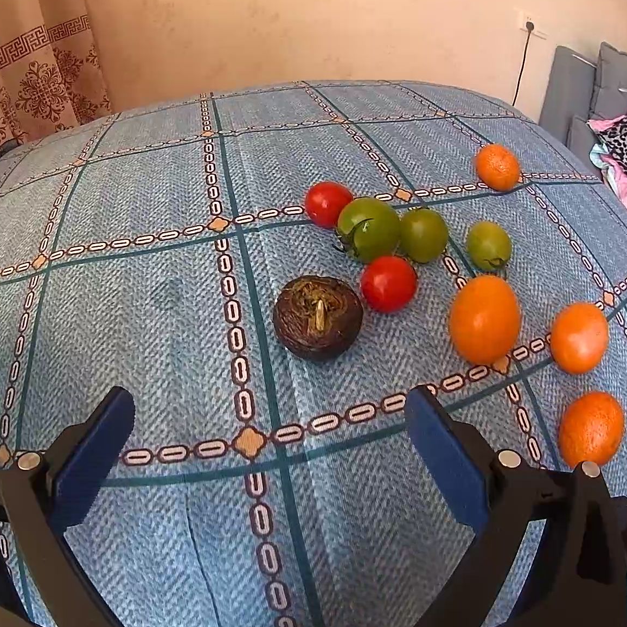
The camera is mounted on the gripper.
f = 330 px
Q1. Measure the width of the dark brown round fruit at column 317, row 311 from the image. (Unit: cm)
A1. About 3.7 cm across.

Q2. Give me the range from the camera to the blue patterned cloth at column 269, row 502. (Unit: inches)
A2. Looks like 4.3 in.

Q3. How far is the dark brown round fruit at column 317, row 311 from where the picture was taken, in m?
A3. Approximately 0.131 m.

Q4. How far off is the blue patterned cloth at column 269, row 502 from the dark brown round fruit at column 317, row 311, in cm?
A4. roughly 7.7 cm

